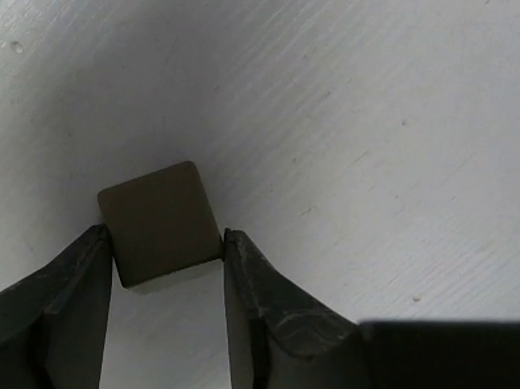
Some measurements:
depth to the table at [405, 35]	139 mm
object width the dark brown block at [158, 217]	28 mm
